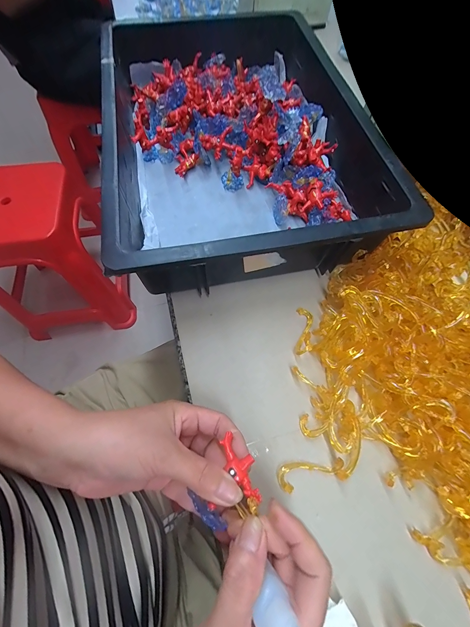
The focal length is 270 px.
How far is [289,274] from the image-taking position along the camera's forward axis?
0.336 meters

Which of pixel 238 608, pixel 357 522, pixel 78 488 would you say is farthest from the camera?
pixel 357 522

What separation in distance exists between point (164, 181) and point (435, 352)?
38.7 centimetres

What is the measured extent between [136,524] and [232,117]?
51.8 centimetres

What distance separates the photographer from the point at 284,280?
33.5 centimetres

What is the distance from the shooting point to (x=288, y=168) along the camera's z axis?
1.208 feet

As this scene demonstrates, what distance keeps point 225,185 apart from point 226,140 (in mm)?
73

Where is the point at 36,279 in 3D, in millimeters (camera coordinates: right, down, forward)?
(-879, -152, 1173)

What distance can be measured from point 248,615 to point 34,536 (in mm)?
146

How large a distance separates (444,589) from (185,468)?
0.787 ft

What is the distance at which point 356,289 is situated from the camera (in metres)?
0.279

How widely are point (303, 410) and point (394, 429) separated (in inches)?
3.42

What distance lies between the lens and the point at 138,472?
17.9 cm

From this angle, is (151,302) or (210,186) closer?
(210,186)

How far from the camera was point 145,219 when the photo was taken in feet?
1.116

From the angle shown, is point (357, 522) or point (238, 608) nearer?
point (238, 608)

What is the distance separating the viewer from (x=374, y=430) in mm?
261

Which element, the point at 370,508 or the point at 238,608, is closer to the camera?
the point at 238,608

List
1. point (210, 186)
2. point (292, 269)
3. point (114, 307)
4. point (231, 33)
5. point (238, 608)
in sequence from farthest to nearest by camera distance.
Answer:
1. point (114, 307)
2. point (231, 33)
3. point (210, 186)
4. point (292, 269)
5. point (238, 608)

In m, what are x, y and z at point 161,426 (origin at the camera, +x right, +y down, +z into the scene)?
(-0.055, 0.084, 0.202)

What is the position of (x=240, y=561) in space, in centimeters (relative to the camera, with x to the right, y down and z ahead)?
(0.3, 14.2, 15.8)

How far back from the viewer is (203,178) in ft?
1.269

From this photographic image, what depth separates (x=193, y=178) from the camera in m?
0.386
